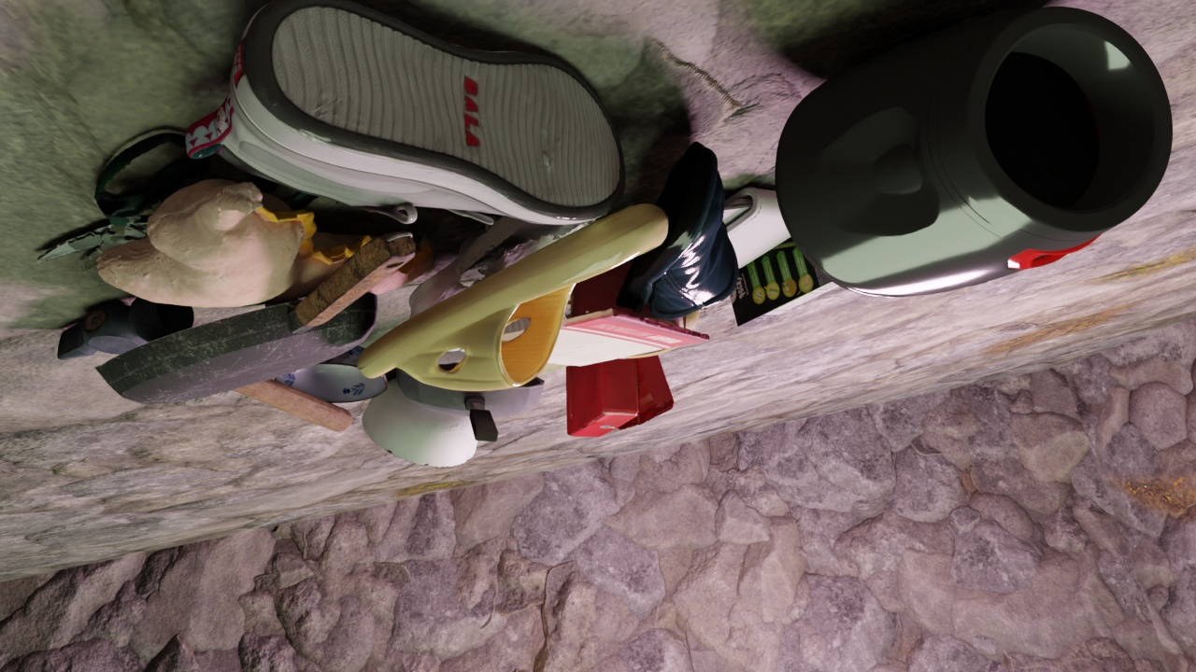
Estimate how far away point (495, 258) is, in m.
0.676
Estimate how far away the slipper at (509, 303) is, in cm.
60.8
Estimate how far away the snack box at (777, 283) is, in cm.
87.6
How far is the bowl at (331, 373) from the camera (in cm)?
91.5
